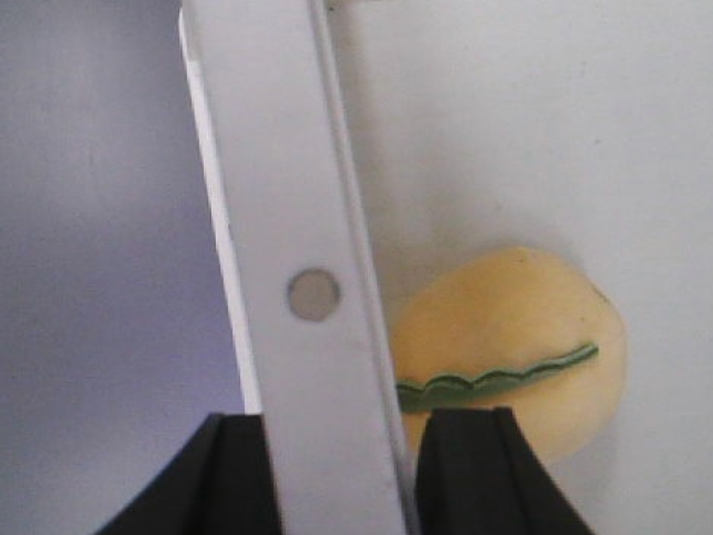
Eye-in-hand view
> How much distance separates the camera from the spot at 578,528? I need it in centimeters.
8.1 centimeters
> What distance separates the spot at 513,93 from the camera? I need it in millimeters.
329 millimeters
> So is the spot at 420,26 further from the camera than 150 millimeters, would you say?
Yes
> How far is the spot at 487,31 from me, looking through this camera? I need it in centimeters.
33.2 centimeters
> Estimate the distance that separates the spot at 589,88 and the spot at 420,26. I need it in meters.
0.079 meters
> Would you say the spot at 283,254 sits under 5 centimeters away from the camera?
No
